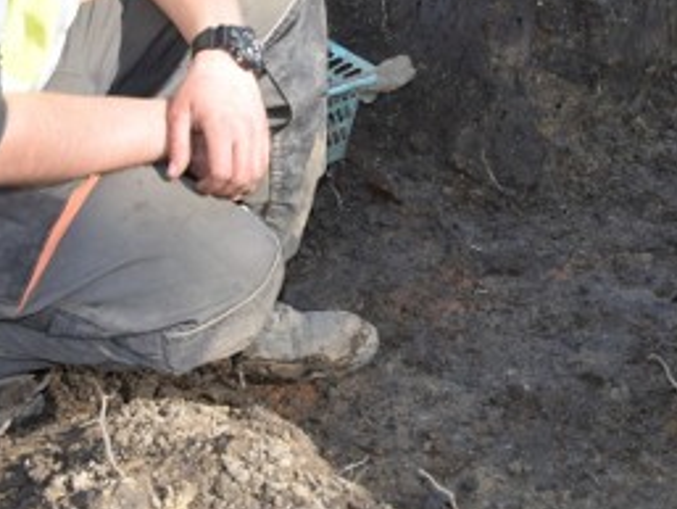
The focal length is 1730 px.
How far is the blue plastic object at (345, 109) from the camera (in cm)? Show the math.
Endpoints: (335, 41), (332, 166)
Real size: about 30.1 cm
Size in the image = sqrt((335 - 332)^2 + (166 - 41)^2) = 125 px
Depth = focal length * real size / size in the image = 1730 * 30.1 / 125 = 416.6 cm
